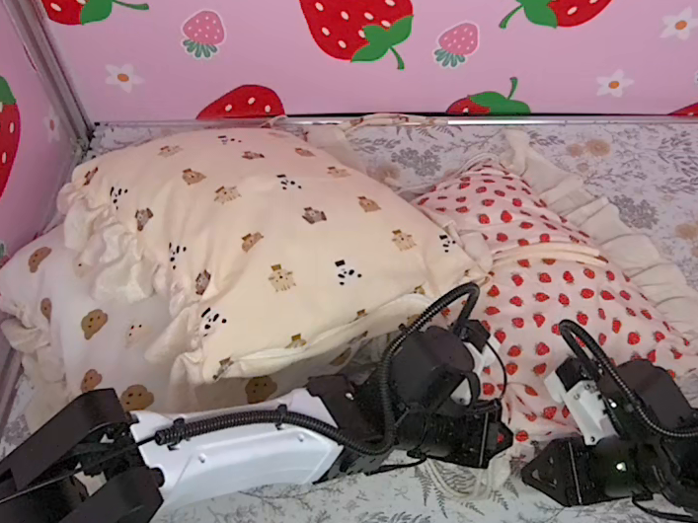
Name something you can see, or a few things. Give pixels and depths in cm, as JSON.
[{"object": "cream bear print pillow", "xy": [247, 253], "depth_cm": 79.5}]
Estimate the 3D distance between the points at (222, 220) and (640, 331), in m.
0.542
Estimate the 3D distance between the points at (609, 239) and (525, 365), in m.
0.292
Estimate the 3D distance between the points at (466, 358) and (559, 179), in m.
0.559
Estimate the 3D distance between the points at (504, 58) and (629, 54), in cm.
20.4
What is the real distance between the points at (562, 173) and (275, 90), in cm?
50.5
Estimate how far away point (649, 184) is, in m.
1.165
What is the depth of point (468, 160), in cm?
119.5
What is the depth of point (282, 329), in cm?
77.1
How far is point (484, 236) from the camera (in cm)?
97.5
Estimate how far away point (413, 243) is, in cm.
88.1
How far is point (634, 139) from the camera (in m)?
1.231
